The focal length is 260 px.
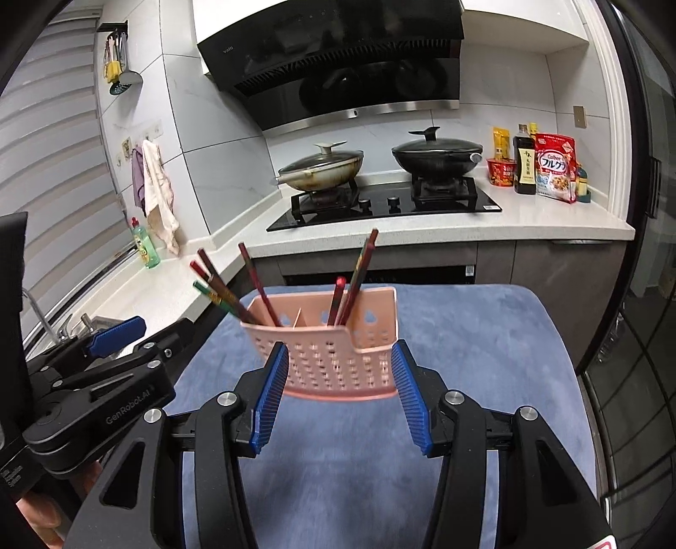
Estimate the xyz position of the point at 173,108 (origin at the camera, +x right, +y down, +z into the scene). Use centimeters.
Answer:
(-52.4, -55.6, 56.2)

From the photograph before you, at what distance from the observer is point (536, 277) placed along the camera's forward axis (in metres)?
0.632

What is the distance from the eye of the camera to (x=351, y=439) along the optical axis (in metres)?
0.292

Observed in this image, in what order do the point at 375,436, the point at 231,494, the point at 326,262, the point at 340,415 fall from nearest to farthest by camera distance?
the point at 231,494
the point at 375,436
the point at 340,415
the point at 326,262

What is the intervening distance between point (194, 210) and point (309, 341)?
71.7 cm

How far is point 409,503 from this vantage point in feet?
0.674

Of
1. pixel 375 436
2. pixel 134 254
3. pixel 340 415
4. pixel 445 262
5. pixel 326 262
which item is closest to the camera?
pixel 375 436

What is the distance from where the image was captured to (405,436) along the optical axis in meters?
0.281

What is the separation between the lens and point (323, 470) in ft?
0.853

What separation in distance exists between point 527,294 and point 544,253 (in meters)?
0.277

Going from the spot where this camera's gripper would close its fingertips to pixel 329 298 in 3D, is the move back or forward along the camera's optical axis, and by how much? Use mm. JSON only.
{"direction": "forward", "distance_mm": 200}

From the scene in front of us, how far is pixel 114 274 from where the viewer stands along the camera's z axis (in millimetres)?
770

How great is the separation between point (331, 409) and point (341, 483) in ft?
0.371

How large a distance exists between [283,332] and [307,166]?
0.681 meters

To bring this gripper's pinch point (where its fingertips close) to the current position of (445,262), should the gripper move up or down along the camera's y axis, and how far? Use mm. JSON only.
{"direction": "up", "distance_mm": 96}

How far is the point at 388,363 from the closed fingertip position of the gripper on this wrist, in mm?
189

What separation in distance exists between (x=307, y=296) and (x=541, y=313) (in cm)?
42.8

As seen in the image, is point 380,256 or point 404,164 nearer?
point 380,256

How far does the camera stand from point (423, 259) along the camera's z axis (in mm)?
690

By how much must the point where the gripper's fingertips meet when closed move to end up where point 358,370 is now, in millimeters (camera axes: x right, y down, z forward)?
(21, 70, 179)

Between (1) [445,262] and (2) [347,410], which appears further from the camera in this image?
(1) [445,262]

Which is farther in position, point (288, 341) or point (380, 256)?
point (380, 256)

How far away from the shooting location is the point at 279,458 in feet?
0.917

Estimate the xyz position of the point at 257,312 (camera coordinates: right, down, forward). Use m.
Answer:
(-0.110, 0.038, 0.340)

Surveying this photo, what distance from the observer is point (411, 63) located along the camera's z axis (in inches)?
26.85

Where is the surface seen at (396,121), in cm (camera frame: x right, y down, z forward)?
(24.8, -70.9, 96.9)

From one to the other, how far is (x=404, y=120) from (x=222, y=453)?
4.007 feet
